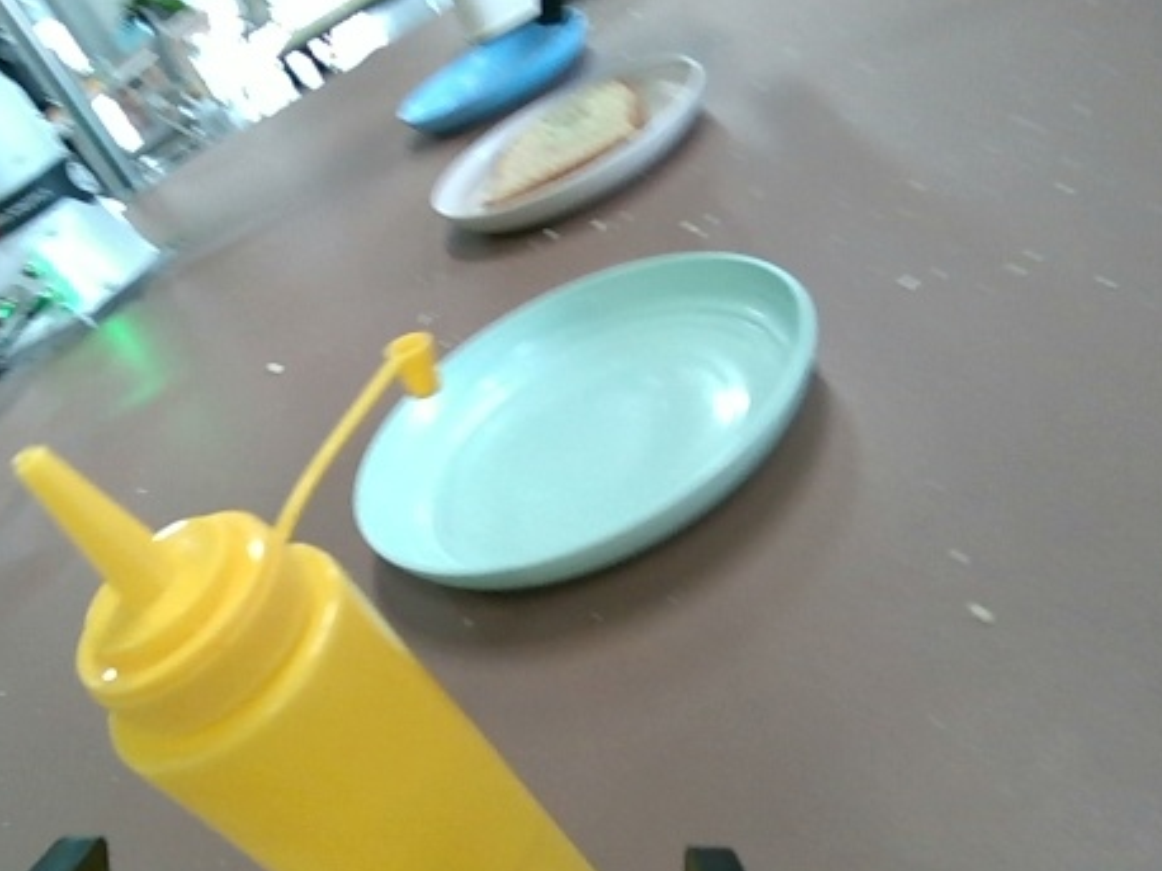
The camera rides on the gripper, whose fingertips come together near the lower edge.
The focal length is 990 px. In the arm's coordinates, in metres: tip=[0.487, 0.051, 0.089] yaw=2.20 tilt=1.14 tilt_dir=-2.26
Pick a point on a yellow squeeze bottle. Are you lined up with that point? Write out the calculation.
Yellow squeeze bottle: at (265, 697)
Going straight down, the gripper lands at: (405, 867)
Offset right in the picture ≈ -0.002 m
Offset up in the picture ≈ 0.006 m
Picture right, in the arm's axes = (cos(yaw), sin(yaw)) = (cos(2.20), sin(2.20)) = (-0.589, 0.808)
Picture up, in the arm's axes = (-sin(yaw), cos(yaw)) = (-0.808, -0.589)
Move = offset right * picture right + offset up * picture up = -0.002 * (-0.589, 0.808) + 0.006 * (-0.808, -0.589) = (-0.004, -0.005) m
Target = tip + move = (0.487, 0.051) + (-0.004, -0.005) = (0.483, 0.046) m
Distance to move = sqrt((-0.004)^2 + (-0.005)^2) = 0.006 m
Lined up (within 0.02 m)? 0.006 < 0.02, so yes
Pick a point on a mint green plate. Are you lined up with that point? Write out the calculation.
Mint green plate: at (597, 417)
Going straight down, the gripper lands at: (405, 867)
Offset right in the picture ≈ 0.029 m
Offset up in the picture ≈ 0.266 m
Picture right, in the arm's axes = (cos(yaw), sin(yaw)) = (cos(2.20), sin(2.20)) = (-0.589, 0.808)
Picture up, in the arm's axes = (-sin(yaw), cos(yaw)) = (-0.808, -0.589)
Move = offset right * picture right + offset up * picture up = 0.029 * (-0.589, 0.808) + 0.266 * (-0.808, -0.589) = (-0.232, -0.133) m
Target = tip + move = (0.487, 0.051) + (-0.232, -0.133) = (0.255, -0.082) m
Distance to move = sqrt((-0.232)^2 + (-0.133)^2) = 0.267 m
Lined up (within 0.02 m)? 0.267 >= 0.02, so no
